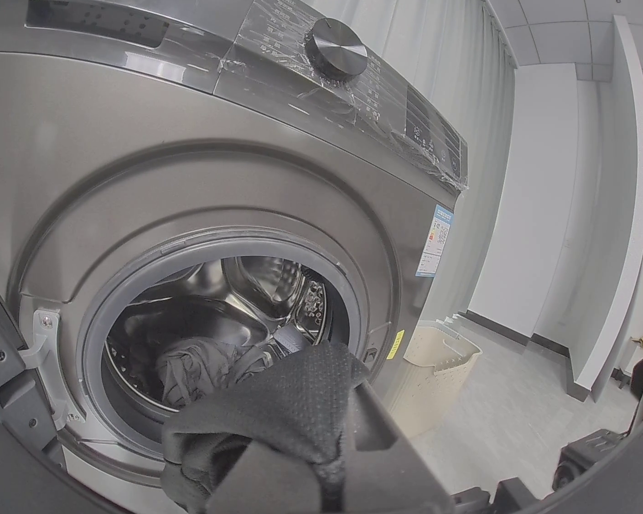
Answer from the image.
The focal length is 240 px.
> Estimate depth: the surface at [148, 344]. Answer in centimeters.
Maybe 43 centimeters.
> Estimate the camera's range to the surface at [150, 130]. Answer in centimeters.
Roughly 12 centimeters.
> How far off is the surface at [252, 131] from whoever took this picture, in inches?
6 inches or so.
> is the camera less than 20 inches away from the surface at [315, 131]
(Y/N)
Y.
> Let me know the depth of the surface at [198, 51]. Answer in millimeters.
The depth is 116 millimeters.
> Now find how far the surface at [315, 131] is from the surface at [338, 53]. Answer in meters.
Around 0.07 meters, point to point.
